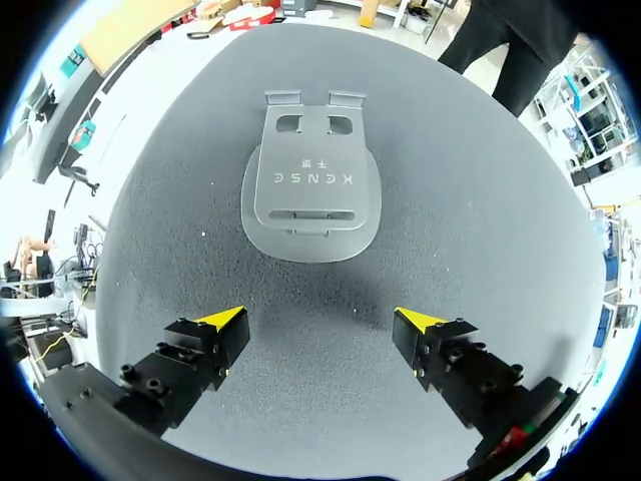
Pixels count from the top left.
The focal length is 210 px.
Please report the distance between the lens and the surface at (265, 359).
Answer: 0.108 m
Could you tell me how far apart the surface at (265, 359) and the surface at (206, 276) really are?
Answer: 0.062 m
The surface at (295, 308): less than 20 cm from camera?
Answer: Yes
